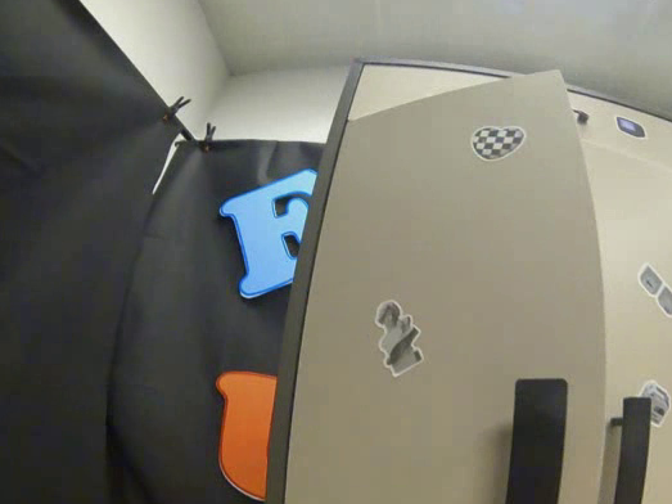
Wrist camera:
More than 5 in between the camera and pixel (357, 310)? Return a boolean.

true

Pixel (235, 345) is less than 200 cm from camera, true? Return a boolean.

true

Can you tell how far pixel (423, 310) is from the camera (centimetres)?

29.0 cm.

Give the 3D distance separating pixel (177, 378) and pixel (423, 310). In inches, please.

26.1 in

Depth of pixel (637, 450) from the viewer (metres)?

Pixel (637, 450) sits about 0.199 m away.

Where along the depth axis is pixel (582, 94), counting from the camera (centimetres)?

The depth is 44.3 cm.

